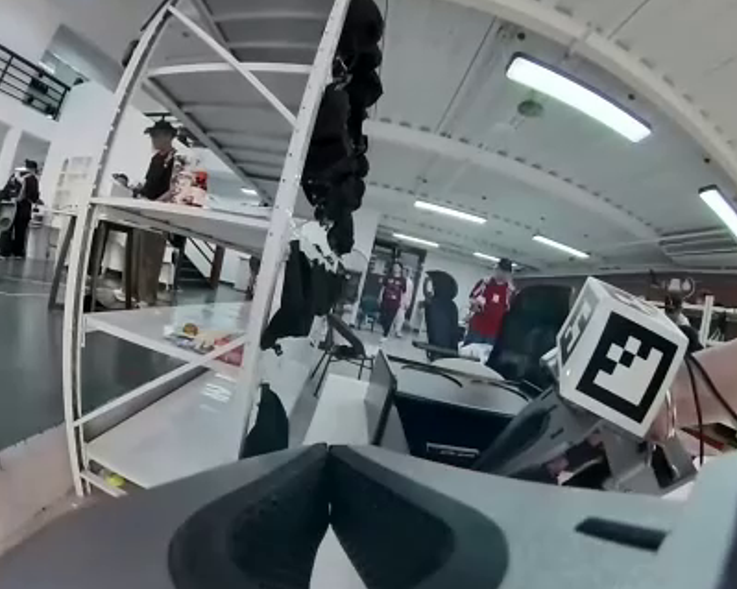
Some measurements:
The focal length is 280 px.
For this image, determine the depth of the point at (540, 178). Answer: about 315 centimetres
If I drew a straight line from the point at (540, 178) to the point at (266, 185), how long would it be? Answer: about 326 centimetres
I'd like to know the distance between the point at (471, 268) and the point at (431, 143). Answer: about 217 centimetres
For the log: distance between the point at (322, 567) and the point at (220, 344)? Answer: about 58 centimetres
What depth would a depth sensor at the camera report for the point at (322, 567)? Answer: about 12 centimetres
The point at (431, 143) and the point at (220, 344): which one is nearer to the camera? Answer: the point at (220, 344)
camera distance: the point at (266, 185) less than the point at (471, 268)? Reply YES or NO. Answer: YES
